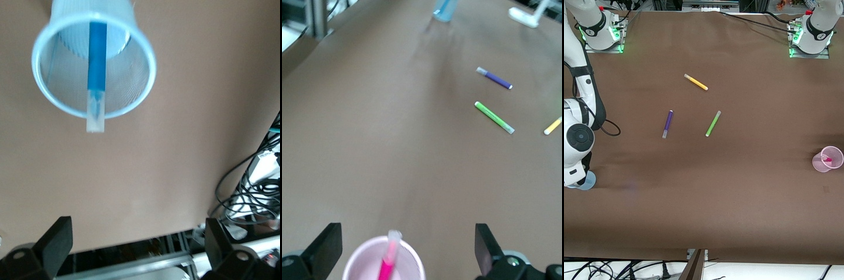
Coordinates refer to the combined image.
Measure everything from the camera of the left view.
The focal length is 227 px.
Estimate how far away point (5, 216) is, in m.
0.478
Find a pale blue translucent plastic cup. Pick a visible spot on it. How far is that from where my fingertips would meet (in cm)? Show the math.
Where the fingertips would meet: at (141, 223), depth: about 16.4 cm
Pale blue translucent plastic cup: at (122, 73), depth: about 23.2 cm
Ahead = object depth - fingertip depth = 23.2 - 16.4 = 6.8 cm
Right of the fingertips: about -2.3 cm
Down from the fingertips: about -12.9 cm
Straight-line distance = sqrt(ahead^2 + right^2 + down^2) = sqrt(6.8^2 + (-2.3)^2 + (-12.9)^2) = 14.8 cm
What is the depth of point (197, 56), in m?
0.282
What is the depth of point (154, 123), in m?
0.359
